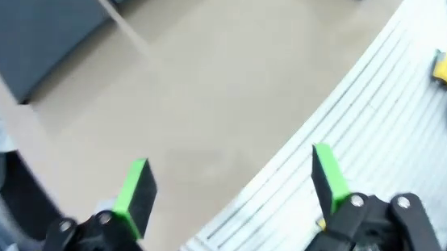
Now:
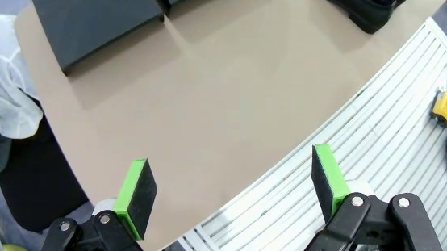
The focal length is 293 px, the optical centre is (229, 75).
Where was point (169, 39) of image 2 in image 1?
[126, 39]
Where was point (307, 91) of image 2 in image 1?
[291, 80]
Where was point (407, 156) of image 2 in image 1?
[408, 126]
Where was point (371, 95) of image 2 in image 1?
[365, 63]
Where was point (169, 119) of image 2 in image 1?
[139, 135]
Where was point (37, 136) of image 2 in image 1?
hidden
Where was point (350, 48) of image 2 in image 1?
[337, 19]
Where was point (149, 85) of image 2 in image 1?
[111, 99]
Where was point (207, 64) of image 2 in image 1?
[172, 65]
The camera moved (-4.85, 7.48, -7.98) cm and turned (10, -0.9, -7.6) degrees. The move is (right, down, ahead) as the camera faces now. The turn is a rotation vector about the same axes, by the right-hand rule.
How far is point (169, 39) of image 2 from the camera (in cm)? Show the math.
In image 1: (126, 39)
Lens distortion: too large to triangulate
Depth ≈ 57.0 cm
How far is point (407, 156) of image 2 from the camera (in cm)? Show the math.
In image 1: (408, 126)
Lens distortion: too large to triangulate
Depth ≈ 66.9 cm
